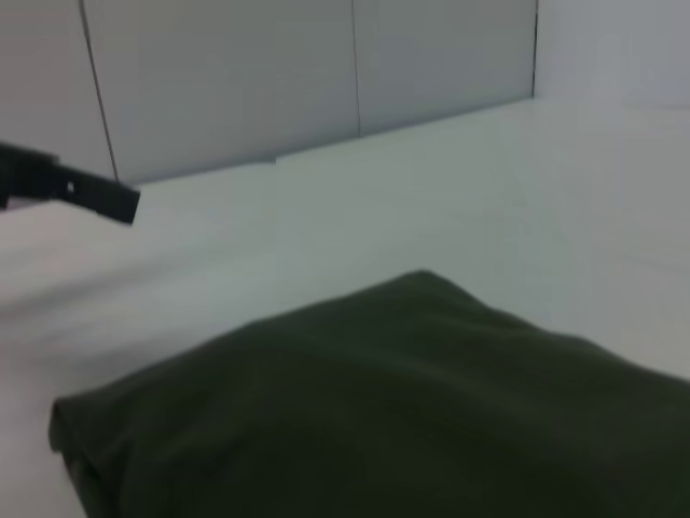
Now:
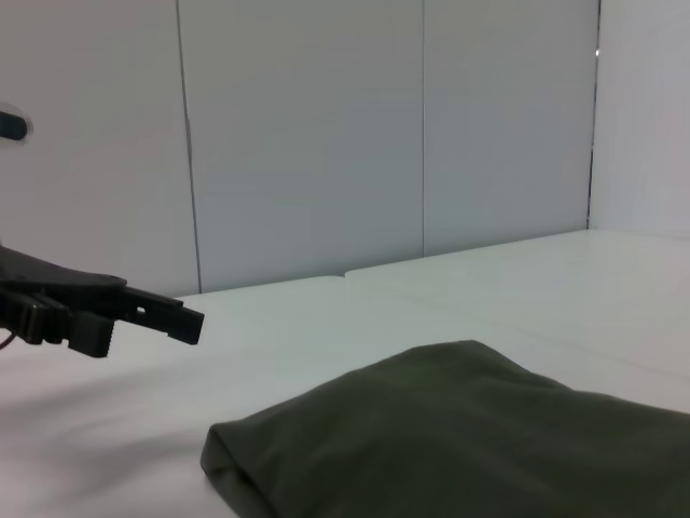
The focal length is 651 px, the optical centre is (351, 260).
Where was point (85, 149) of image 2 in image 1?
out of view
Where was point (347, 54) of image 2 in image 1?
out of view
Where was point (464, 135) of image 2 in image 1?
[397, 0]
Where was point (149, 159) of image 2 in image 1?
[40, 41]
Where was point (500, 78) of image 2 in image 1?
out of view
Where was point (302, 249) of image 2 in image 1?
[227, 135]
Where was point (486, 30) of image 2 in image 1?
out of view
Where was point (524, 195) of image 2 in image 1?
[465, 65]
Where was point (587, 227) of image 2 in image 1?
[531, 95]
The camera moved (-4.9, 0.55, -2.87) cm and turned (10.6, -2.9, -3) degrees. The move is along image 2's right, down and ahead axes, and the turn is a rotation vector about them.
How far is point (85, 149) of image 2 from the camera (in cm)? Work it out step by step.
Match in image 1: out of view, so can't triangulate
Estimated depth ≈ 78.5 cm
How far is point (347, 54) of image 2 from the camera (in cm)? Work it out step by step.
Match in image 1: out of view, so can't triangulate
Estimated depth ≈ 95.3 cm
